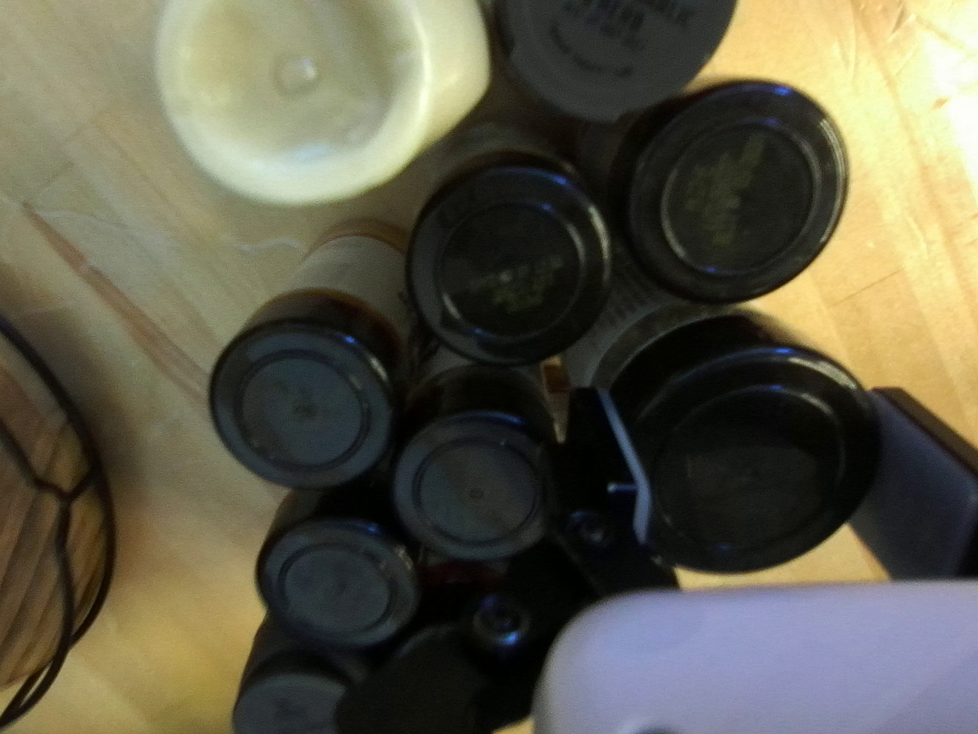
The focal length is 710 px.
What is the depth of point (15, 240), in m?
0.259
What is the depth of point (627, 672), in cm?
7.2
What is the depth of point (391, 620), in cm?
18.8
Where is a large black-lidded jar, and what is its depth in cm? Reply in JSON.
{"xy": [749, 455], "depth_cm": 14.8}
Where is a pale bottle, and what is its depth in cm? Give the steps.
Position in the image: (322, 88)
Opposite edges: (162, 102), (477, 102)
Size in pixels = 477 - 162 = 315 px
Real size ≈ 5.0 cm
Distance = focal length · real size / size in pixels = 710 · 5.0 / 315 = 11.3 cm
